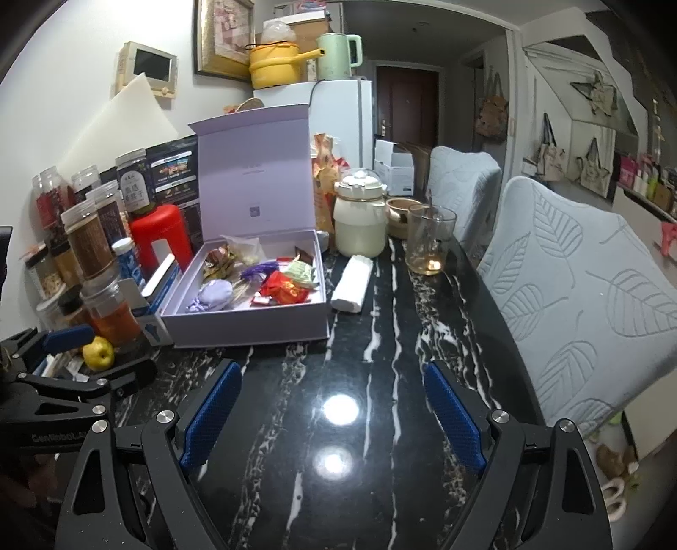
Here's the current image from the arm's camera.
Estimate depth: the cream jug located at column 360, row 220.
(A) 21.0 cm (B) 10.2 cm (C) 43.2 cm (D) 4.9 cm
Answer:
(C)
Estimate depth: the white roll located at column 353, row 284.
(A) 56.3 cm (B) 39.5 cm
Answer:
(B)
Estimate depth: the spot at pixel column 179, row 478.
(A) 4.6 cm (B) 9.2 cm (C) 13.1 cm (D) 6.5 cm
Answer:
(A)
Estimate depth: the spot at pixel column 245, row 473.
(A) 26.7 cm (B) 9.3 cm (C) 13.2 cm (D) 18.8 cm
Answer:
(D)
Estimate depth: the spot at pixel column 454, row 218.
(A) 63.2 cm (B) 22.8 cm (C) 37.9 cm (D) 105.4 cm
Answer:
(C)
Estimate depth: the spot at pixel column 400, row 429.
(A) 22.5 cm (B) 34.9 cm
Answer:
(A)
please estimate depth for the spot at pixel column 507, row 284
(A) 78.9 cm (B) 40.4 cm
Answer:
(B)
